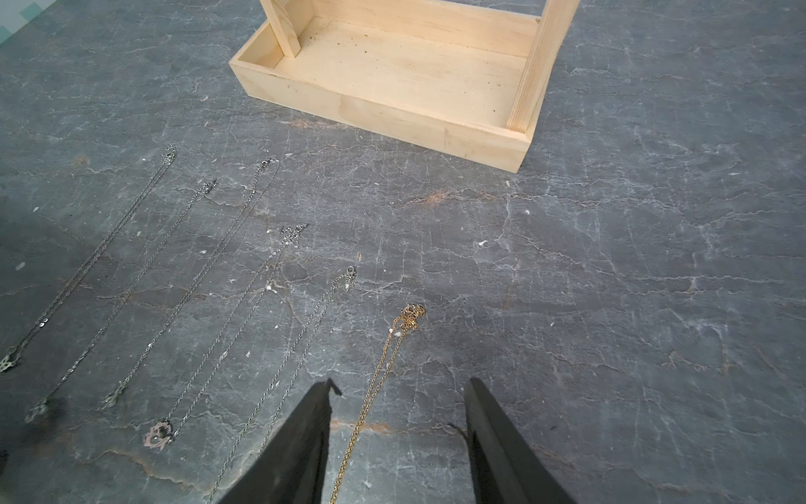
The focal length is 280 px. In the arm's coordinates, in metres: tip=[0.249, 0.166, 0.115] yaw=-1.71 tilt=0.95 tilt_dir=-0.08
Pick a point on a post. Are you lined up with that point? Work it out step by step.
Post: at (541, 48)
Going straight down, the gripper lands at: (411, 403)
Error right in the image ~ 0.093 m
Error up in the image ~ 0.194 m
Image right, in the arm's axes = (cos(yaw), sin(yaw)) = (cos(-1.71), sin(-1.71)) = (-0.139, -0.990)
Image up, in the arm's axes = (-sin(yaw), cos(yaw)) = (0.990, -0.139)
Move = error right * image right + error up * image up = 0.093 * (-0.139, -0.990) + 0.194 * (0.990, -0.139) = (0.179, -0.119) m
Target = tip + move = (0.249, 0.166) + (0.179, -0.119) = (0.428, 0.047) m
Distance to move = sqrt(0.179**2 + (-0.119)**2) = 0.215 m
Lined up (within 0.02 m)? 0.215 >= 0.02, so no
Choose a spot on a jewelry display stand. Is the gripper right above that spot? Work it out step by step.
Jewelry display stand: at (429, 72)
Going straight down, the gripper lands at: (411, 403)
Error right in the image ~ 0.026 m
Error up in the image ~ 0.305 m
Image right, in the arm's axes = (cos(yaw), sin(yaw)) = (cos(-1.71), sin(-1.71)) = (-0.139, -0.990)
Image up, in the arm's axes = (-sin(yaw), cos(yaw)) = (0.990, -0.139)
Move = error right * image right + error up * image up = 0.026 * (-0.139, -0.990) + 0.305 * (0.990, -0.139) = (0.298, -0.068) m
Target = tip + move = (0.249, 0.166) + (0.298, -0.068) = (0.547, 0.098) m
Distance to move = sqrt(0.298**2 + (-0.068)**2) = 0.306 m
Lined up (within 0.02 m)? 0.306 >= 0.02, so no
